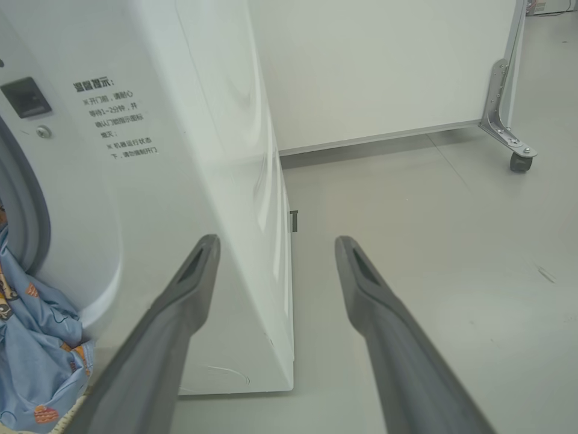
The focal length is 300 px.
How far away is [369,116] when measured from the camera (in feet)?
2.46

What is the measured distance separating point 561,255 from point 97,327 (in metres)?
0.72

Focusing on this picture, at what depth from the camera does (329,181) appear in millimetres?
807

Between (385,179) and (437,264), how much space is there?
0.28 metres

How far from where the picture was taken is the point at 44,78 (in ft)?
0.48

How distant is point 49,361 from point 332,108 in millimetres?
700

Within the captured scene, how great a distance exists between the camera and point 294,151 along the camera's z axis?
2.602ft

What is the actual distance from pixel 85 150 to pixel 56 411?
0.735 ft

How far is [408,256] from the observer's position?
590 millimetres

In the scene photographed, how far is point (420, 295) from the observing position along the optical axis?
526 mm

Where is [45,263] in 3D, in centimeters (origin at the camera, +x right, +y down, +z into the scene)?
(-21.5, 4.1, 24.3)

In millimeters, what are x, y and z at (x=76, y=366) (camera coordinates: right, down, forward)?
(-195, 138, 255)

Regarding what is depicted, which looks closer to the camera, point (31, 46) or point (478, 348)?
point (31, 46)

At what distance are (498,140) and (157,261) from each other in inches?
33.51

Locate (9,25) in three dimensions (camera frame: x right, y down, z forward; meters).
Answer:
(-0.125, -0.086, 0.118)

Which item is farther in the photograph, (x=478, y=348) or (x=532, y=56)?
(x=532, y=56)

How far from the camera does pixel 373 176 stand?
79.3 cm

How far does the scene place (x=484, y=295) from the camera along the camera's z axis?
1.672 feet

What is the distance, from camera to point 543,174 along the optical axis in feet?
2.31

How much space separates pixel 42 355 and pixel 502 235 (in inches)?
28.40

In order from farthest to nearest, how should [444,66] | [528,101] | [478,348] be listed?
[528,101] → [444,66] → [478,348]

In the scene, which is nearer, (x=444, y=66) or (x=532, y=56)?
(x=444, y=66)

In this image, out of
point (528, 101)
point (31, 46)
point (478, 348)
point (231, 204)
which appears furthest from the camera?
point (528, 101)
